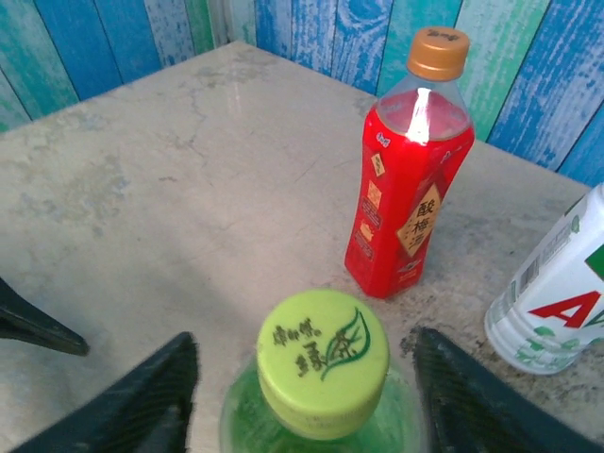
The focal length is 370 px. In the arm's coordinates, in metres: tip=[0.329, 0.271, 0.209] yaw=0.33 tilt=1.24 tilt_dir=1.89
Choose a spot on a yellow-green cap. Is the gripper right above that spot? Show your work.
Yellow-green cap: pixel (323, 360)
Going straight down, the gripper lands at: (307, 350)
Error right in the picture ≈ 0.002 m
Error up in the picture ≈ -0.008 m
Picture right, in the arm's axes = (cos(yaw), sin(yaw)) = (cos(0.33), sin(0.33)) = (0.946, 0.324)
Picture up, in the arm's axes = (-sin(yaw), cos(yaw)) = (-0.324, 0.946)
Move = error right × picture right + error up × picture up = 0.002 × (0.946, 0.324) + (-0.008) × (-0.324, 0.946) = (0.004, -0.007) m
Goal = tip + move = (0.329, 0.271) + (0.004, -0.007) = (0.333, 0.264) m
Distance to move = √(0.004² + (-0.007)²) = 0.008 m
Lined up (within 0.02 m)? 0.008 < 0.02, so yes
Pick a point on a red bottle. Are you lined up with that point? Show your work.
Red bottle: pixel (406, 209)
Going straight down, the gripper lands at: (307, 350)
Error right in the picture ≈ 0.068 m
Error up in the picture ≈ 0.138 m
Picture right, in the arm's axes = (cos(yaw), sin(yaw)) = (cos(0.33), sin(0.33)) = (0.946, 0.324)
Picture up, in the arm's axes = (-sin(yaw), cos(yaw)) = (-0.324, 0.946)
Move = error right × picture right + error up × picture up = 0.068 × (0.946, 0.324) + 0.138 × (-0.324, 0.946) = (0.020, 0.153) m
Goal = tip + move = (0.329, 0.271) + (0.020, 0.153) = (0.349, 0.424) m
Distance to move = √(0.020² + 0.153²) = 0.154 m
Lined up (within 0.02 m)? 0.154 ≥ 0.02, so no
